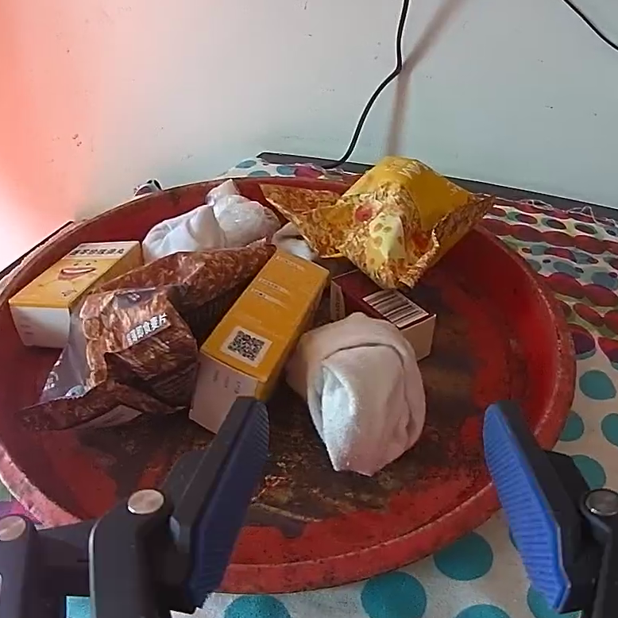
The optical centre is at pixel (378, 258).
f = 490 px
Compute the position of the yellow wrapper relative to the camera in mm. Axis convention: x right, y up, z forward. (16, 32, 271)
